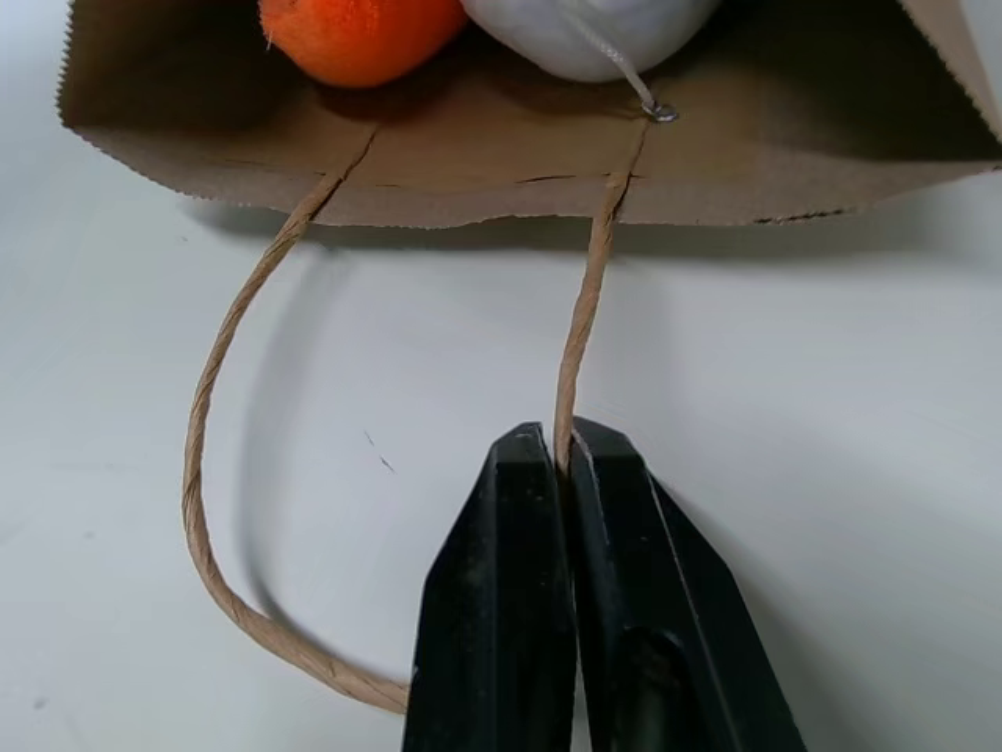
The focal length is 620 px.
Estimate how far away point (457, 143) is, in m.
0.142
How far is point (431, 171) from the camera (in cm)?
13.8
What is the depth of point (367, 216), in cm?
12.9
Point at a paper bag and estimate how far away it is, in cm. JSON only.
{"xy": [791, 132], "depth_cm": 11.2}
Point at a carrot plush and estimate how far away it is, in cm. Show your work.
Pixel: (349, 43)
Edges: (274, 43), (443, 43)
Size in pixels = 443 − 274 = 169 px
Actual size ≈ 3.7 cm
Distance from the camera = focal length × actual size ÷ size in pixels = 620 × 3.7 ÷ 169 = 13.6 cm
